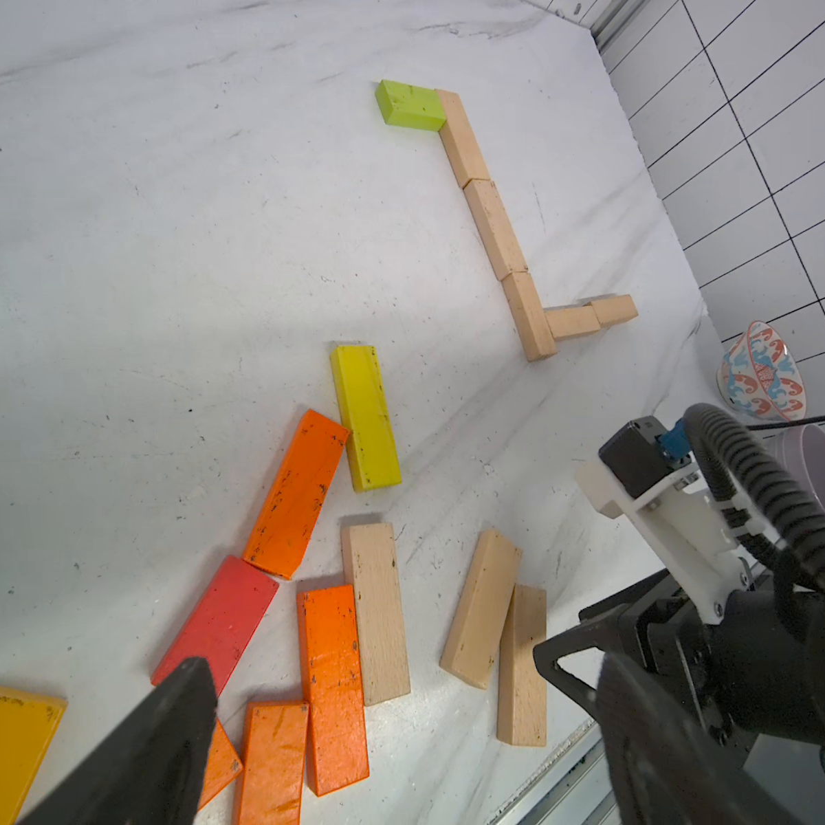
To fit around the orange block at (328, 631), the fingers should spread 3 cm.
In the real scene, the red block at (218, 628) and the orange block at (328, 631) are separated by 6 cm, point to point.
